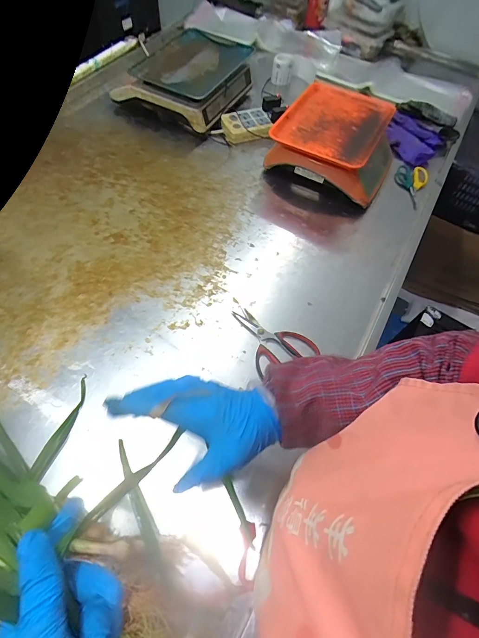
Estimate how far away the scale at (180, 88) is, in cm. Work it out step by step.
Opposite edges: (109, 96), (252, 49)
Physical size ≈ 45.8 cm
Apparent size = √((252 − 109)² + (96 − 49)²) = 151 px
Focal length ≈ 330 px
Distance = focal length × physical size ÷ apparent size = 330 × 45.8 ÷ 151 = 100.1 cm
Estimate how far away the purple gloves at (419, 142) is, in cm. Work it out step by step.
Opposite edges: (392, 118), (444, 150)
Physical size ≈ 18.2 cm
Apparent size = √((444 − 392)² + (150 − 118)²) = 61 px
Distance = focal length × physical size ÷ apparent size = 330 × 18.2 ÷ 61 = 98.5 cm
